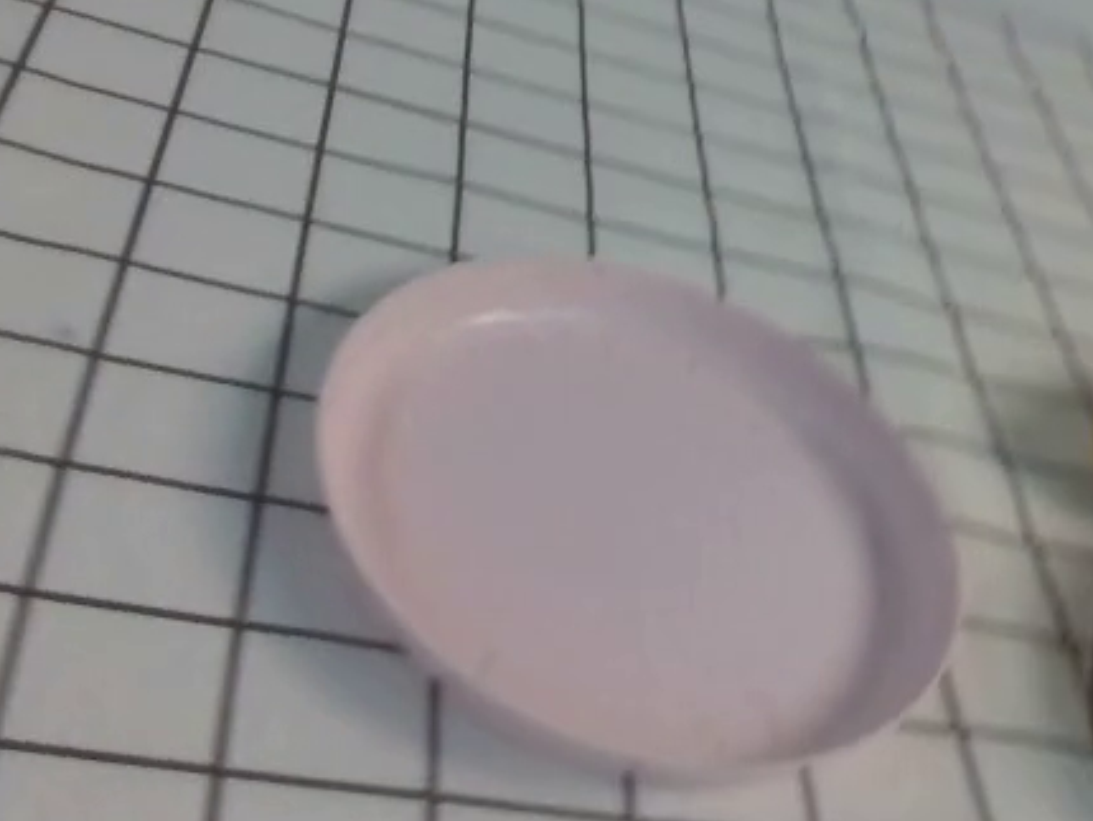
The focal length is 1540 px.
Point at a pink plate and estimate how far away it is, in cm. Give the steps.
Location: (618, 504)
Edges: (328, 371), (935, 675)
Size in pixels = √((935 − 328)² + (675 − 371)²) = 679 px
True size ≈ 18.0 cm
Distance from the camera = focal length × true size ÷ size in pixels = 1540 × 18.0 ÷ 679 = 40.8 cm
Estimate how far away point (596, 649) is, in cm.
39.2
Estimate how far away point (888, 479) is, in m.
0.464
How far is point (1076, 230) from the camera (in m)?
0.670
